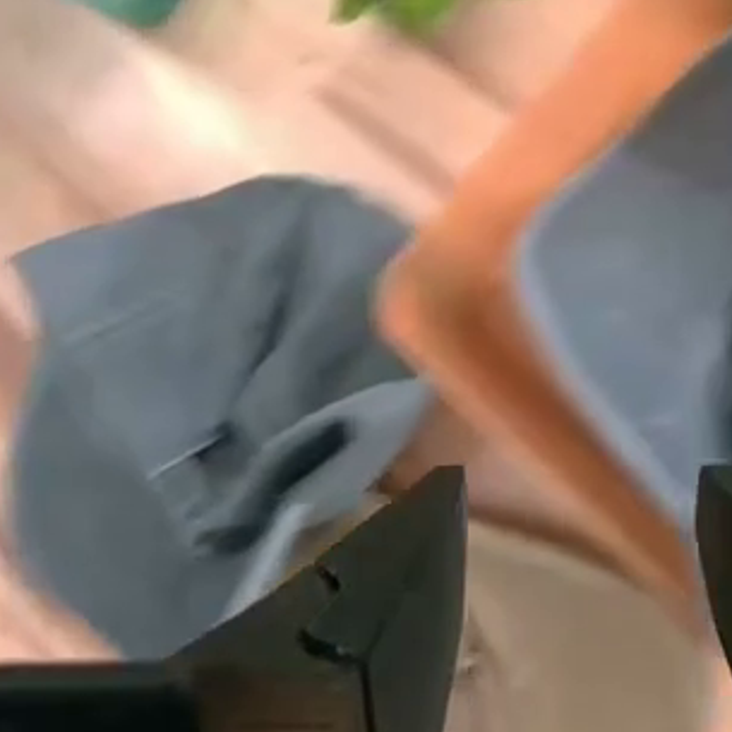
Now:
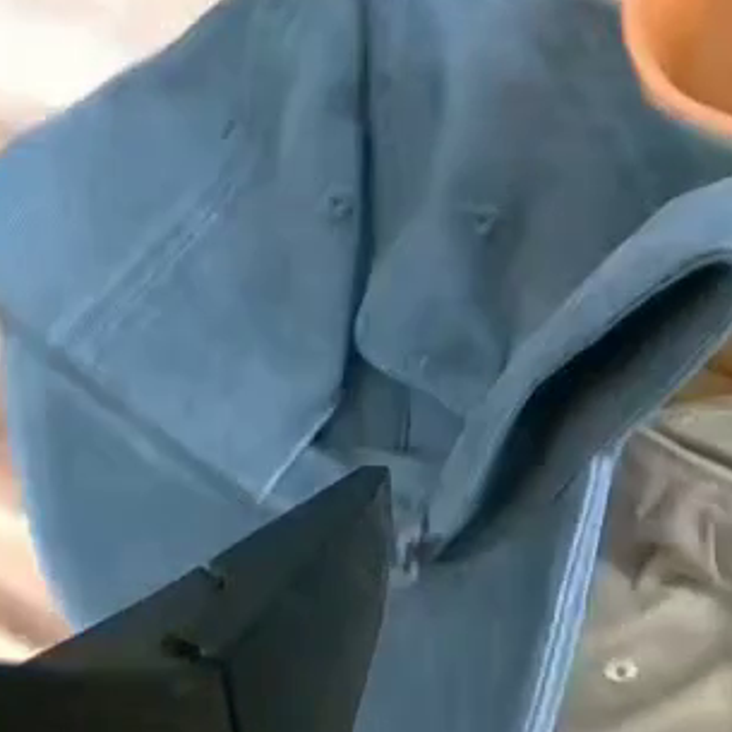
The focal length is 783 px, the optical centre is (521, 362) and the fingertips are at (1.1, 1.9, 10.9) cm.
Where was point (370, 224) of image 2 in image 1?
[271, 341]
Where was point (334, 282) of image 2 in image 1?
[236, 366]
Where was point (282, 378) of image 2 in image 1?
[184, 410]
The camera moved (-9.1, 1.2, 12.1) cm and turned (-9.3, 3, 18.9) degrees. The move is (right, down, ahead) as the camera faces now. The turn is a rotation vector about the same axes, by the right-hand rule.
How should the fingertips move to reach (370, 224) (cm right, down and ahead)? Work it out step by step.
Same point in image 1: (271, 341)
Lens distortion: small
With the camera's turn undone = (271, 341) rotated by (9.3, -3, -18.9) degrees = (209, 305)
Disparity in x = 209 - 370 = -161 px
Pixels from centre = 209 - 521 = -312 px
Depth = (focal length × move right - pixels from centre × move ahead) / disparity = (783 × (-9.1) - (-312) × 12.1) / (-161) = (-7125.3 - (-3775.2)) / (-161) = -3350.1 / (-161) = 20.8 cm
Right of the camera = (x - centre x) × depth / focal length = (370 - 521) × 20.8 / 783 = -4.0 cm
Down from the camera = (y - centre y) × depth / focal length = (224 - 362) × 20.8 / 783 = -3.7 cm
Offset = (right, down, depth) - fingertips = (-4.0, -3.7, 20.8) - (1.1, 1.9, 10.9) = (-5.1, -5.6, 9.9) cm
Between the fingers? no
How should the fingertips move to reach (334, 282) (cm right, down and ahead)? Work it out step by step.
Same point in image 1: (236, 366)
Lens distortion: small
With the camera's turn undone = (236, 366) rotated by (9.3, -3, -18.9) degrees = (185, 341)
Disparity in x = 185 - 334 = -149 px
Pixels from centre = 185 - 521 = -336 px
Depth = (focal length × move right - pixels from centre × move ahead) / disparity = (783 × (-9.1) - (-336) × 12.1) / (-149) = (-7125.3 - (-4065.6)) / (-149) = -3059.7 / (-149) = 20.5 cm
Right of the camera = (x - centre x) × depth / focal length = (334 - 521) × 20.5 / 783 = -4.9 cm
Down from the camera = (y - centre y) × depth / focal length = (282 - 362) × 20.5 / 783 = -2.1 cm
Offset = (right, down, depth) - fingertips = (-4.9, -2.1, 20.5) - (1.1, 1.9, 10.9) = (-6.0, -4.0, 9.6) cm
Between the fingers? no
